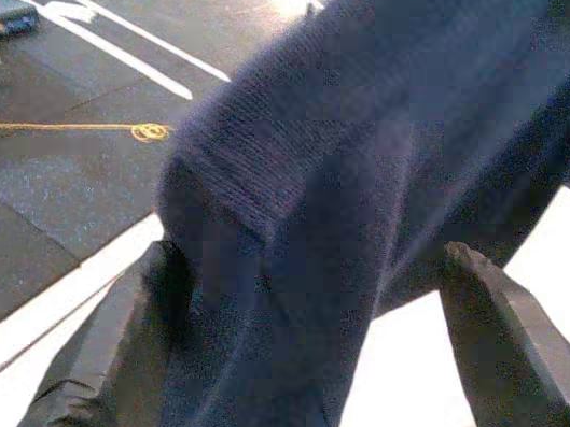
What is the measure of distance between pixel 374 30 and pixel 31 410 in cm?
8.1

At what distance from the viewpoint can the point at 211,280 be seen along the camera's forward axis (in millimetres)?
87

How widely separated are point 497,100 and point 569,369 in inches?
3.11

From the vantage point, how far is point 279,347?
0.341 feet

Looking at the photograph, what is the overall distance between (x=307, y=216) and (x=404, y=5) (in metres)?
0.043

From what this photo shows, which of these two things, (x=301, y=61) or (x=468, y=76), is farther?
(x=468, y=76)

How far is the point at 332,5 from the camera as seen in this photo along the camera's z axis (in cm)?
7.3

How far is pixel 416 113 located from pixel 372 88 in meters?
0.021

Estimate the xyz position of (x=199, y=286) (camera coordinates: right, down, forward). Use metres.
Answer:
(-0.018, 0.015, 0.090)

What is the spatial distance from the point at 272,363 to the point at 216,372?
14 millimetres

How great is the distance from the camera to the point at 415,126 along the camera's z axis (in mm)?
100

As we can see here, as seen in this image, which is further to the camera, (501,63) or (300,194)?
(501,63)

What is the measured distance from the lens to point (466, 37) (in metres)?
0.091

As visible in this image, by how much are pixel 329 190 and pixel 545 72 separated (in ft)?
0.282

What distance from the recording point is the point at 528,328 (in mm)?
74

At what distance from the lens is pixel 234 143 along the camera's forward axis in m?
0.074

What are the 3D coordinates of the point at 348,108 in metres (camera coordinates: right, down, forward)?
(0.012, -0.019, 0.080)

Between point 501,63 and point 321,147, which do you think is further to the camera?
point 501,63

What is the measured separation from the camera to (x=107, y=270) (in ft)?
2.913

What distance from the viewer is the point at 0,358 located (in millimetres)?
728

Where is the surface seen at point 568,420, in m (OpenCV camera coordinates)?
(0.040, 0.029, 0.062)
